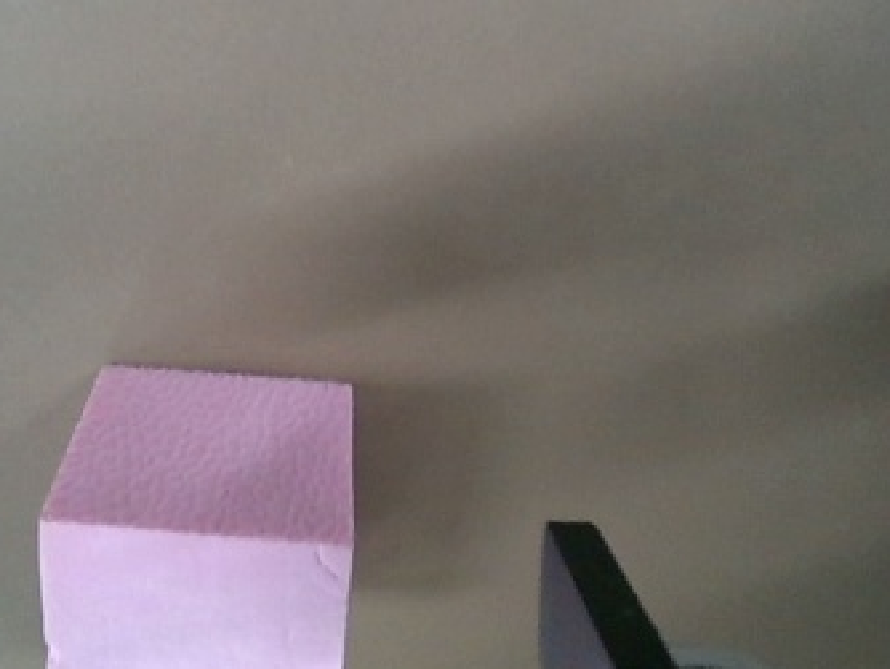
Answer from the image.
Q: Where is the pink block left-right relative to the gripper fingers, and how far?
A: 1.0cm to the left
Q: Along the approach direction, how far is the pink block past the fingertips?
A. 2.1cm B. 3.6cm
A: B
